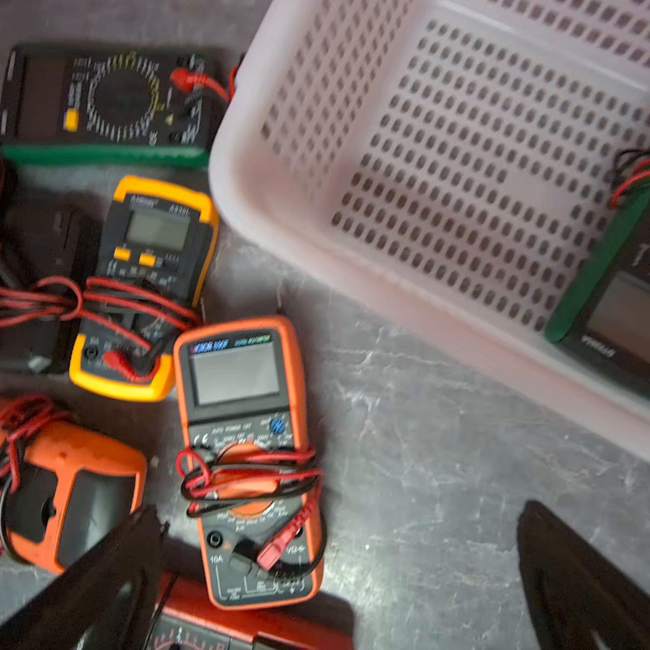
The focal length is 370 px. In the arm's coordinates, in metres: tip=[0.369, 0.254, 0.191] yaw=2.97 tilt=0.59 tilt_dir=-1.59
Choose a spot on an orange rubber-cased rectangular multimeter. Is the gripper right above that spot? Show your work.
Orange rubber-cased rectangular multimeter: pixel (238, 362)
Spot straight below the gripper: (360, 423)
Error right in the picture ≈ -0.077 m
Error up in the picture ≈ 0.040 m
Picture right, in the arm's axes = (cos(yaw), sin(yaw)) = (cos(2.97), sin(2.97)) = (-0.985, 0.171)
Picture up, in the arm's axes = (-sin(yaw), cos(yaw)) = (-0.171, -0.985)
Move = error right × picture right + error up × picture up = -0.077 × (-0.985, 0.171) + 0.040 × (-0.171, -0.985) = (0.069, -0.053) m
Goal = tip + move = (0.369, 0.254) + (0.069, -0.053) = (0.438, 0.201) m
Length of the move = √(0.069² + (-0.053)²) = 0.087 m
Lined up (within 0.02 m)? 0.087 ≥ 0.02, so no
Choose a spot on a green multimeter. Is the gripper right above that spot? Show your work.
Green multimeter: pixel (642, 317)
Spot straight below the gripper: (360, 423)
Error right in the picture ≈ 0.174 m
Error up in the picture ≈ 0.068 m
Picture right, in the arm's axes = (cos(yaw), sin(yaw)) = (cos(2.97), sin(2.97)) = (-0.985, 0.171)
Picture up, in the arm's axes = (-sin(yaw), cos(yaw)) = (-0.171, -0.985)
Move = error right × picture right + error up × picture up = 0.174 × (-0.985, 0.171) + 0.068 × (-0.171, -0.985) = (-0.183, -0.037) m
Goal = tip + move = (0.369, 0.254) + (-0.183, -0.037) = (0.186, 0.217) m
Length of the move = √((-0.183)² + (-0.037)²) = 0.187 m
Lined up (within 0.02 m)? 0.187 ≥ 0.02, so no
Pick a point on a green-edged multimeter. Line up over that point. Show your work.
Green-edged multimeter: pixel (93, 104)
Spot straight below the gripper: (360, 423)
Error right in the picture ≈ -0.198 m
Error up in the picture ≈ 0.218 m
Picture right, in the arm's axes = (cos(yaw), sin(yaw)) = (cos(2.97), sin(2.97)) = (-0.985, 0.171)
Picture up, in the arm's axes = (-sin(yaw), cos(yaw)) = (-0.171, -0.985)
Move = error right × picture right + error up × picture up = -0.198 × (-0.985, 0.171) + 0.218 × (-0.171, -0.985) = (0.158, -0.249) m
Goal = tip + move = (0.369, 0.254) + (0.158, -0.249) = (0.527, 0.005) m
Length of the move = √(0.158² + (-0.249)²) = 0.295 m
Already lined up (within 0.02 m)? 0.295 ≥ 0.02, so no
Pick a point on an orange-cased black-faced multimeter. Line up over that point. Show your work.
Orange-cased black-faced multimeter: pixel (158, 240)
Spot straight below the gripper: (360, 423)
Error right in the picture ≈ -0.138 m
Error up in the picture ≈ 0.119 m
Picture right, in the arm's axes = (cos(yaw), sin(yaw)) = (cos(2.97), sin(2.97)) = (-0.985, 0.171)
Picture up, in the arm's axes = (-sin(yaw), cos(yaw)) = (-0.171, -0.985)
Move = error right × picture right + error up × picture up = -0.138 × (-0.985, 0.171) + 0.119 × (-0.171, -0.985) = (0.116, -0.141) m
Goal = tip + move = (0.369, 0.254) + (0.116, -0.141) = (0.485, 0.113) m
Length of the move = √(0.116² + (-0.141)²) = 0.183 m
Already lined up (within 0.02 m)? 0.183 ≥ 0.02, so no
